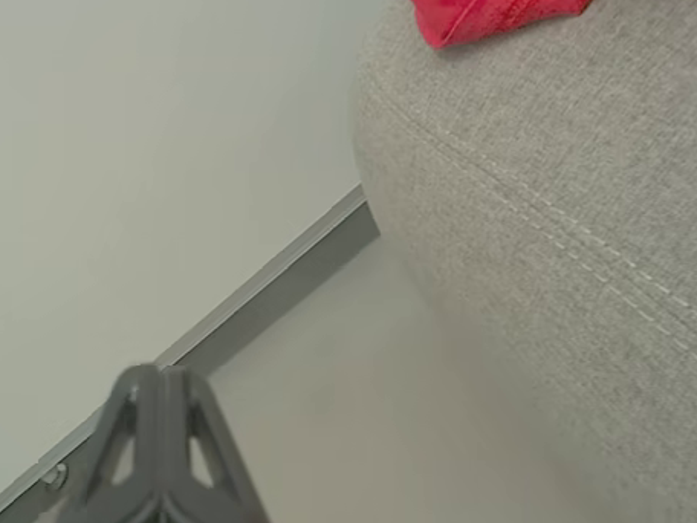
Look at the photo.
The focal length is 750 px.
I want to know how far the spot at x=547, y=55 is from the camera. (Unit: m)
Answer: 0.289
In terms of depth, which comes first from the camera: the spot at x=318, y=320 or the spot at x=615, y=454?
Answer: spot at x=615, y=454
I'd like to know the distance between the spot at x=691, y=265 and the spot at x=682, y=230. (Unit: m)
Answer: 0.010
Tell me which of the spot at x=314, y=97 and the spot at x=691, y=265 sits nearer to the lens.
Answer: spot at x=691, y=265
How far do you reckon the spot at x=547, y=55 is from the spot at x=318, y=320? (Unit: m)
Answer: 0.522
Estimate depth: the spot at x=297, y=441. (Unit: m)
Answer: 0.702
